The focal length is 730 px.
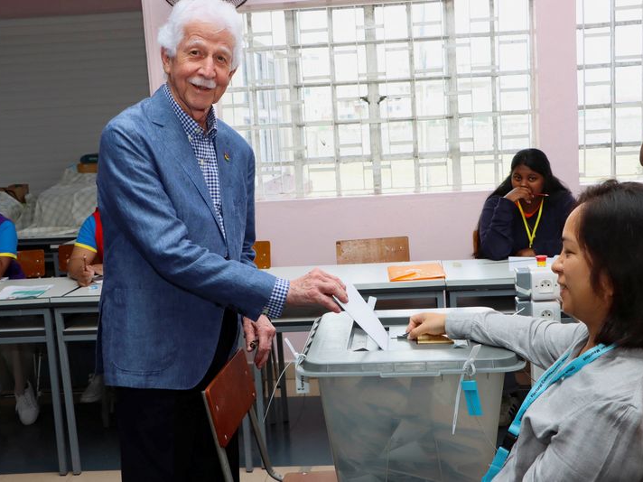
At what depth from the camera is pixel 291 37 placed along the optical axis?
4.56 m

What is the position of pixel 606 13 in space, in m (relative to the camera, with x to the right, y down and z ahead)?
(1.70, -1.35, 4.33)

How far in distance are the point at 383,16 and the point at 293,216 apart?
4.44 feet

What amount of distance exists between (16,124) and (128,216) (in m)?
6.38

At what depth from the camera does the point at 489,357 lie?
151 centimetres

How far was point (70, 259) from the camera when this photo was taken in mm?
3630

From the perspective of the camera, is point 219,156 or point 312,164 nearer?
point 219,156

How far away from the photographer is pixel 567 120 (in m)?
4.31

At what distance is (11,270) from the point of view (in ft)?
13.0

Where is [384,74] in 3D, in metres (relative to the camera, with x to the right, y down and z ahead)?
(0.39, -1.04, 4.56)

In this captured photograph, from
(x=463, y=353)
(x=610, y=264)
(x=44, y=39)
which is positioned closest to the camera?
(x=610, y=264)

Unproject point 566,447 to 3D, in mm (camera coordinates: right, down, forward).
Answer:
(371, 312, 1101)

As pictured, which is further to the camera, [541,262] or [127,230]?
[541,262]

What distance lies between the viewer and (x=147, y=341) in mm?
1610

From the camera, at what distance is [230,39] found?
1.65 meters

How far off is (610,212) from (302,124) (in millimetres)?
3604

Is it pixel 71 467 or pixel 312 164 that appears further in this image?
pixel 312 164

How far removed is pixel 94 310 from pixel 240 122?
1.84 m

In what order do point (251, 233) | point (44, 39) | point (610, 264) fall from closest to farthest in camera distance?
point (610, 264) < point (251, 233) < point (44, 39)

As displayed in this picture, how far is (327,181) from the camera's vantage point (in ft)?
15.5

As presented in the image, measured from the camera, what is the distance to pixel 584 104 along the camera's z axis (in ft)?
14.6

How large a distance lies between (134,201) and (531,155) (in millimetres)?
2553

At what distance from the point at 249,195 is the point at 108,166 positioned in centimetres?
45
